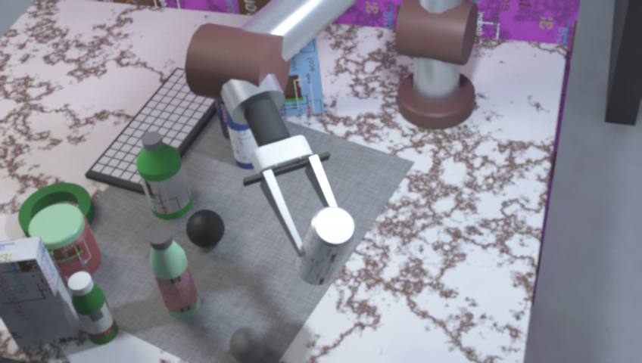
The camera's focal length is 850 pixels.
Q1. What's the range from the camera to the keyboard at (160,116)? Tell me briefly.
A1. 4.9 ft, roughly.

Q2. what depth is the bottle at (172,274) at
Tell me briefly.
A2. 3.7 ft, roughly.

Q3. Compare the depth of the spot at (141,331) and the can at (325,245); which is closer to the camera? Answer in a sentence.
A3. I'd say the can at (325,245).

